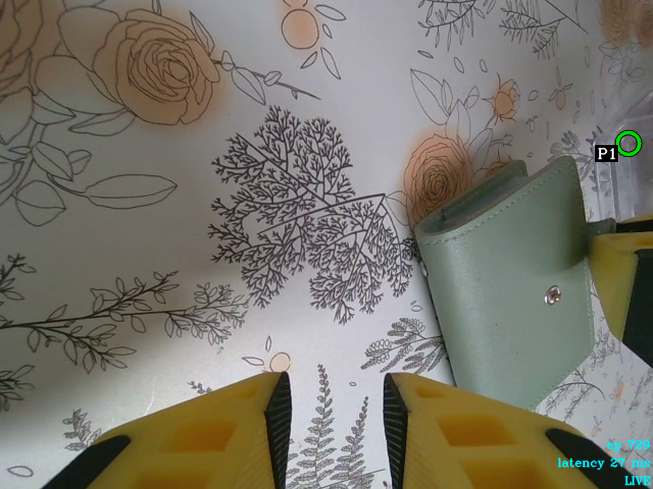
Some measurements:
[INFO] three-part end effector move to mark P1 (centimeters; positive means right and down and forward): (+18.2, -2.3, +17.8)
